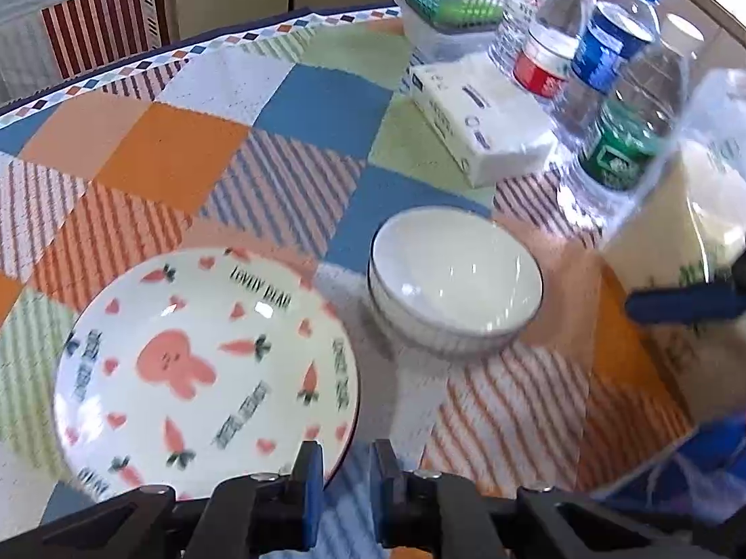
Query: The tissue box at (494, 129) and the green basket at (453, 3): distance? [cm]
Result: approximately 17.1cm
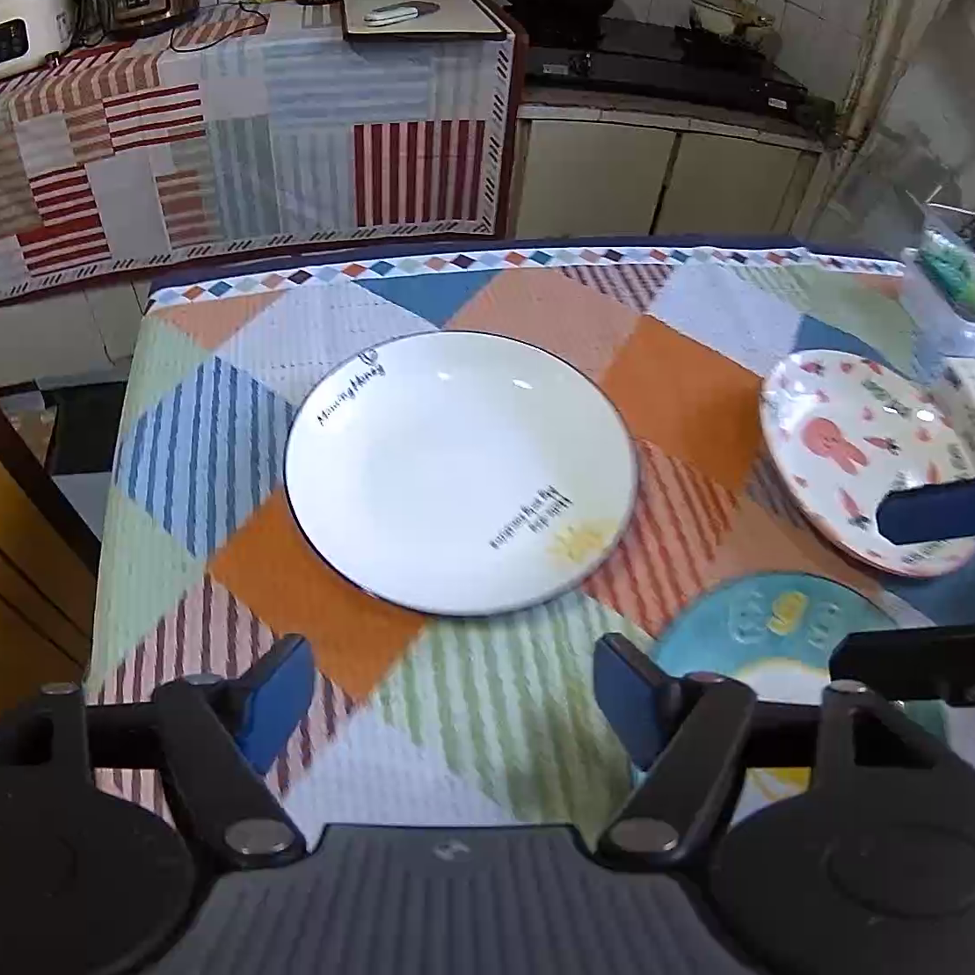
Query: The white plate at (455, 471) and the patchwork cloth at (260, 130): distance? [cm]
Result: approximately 95.5cm
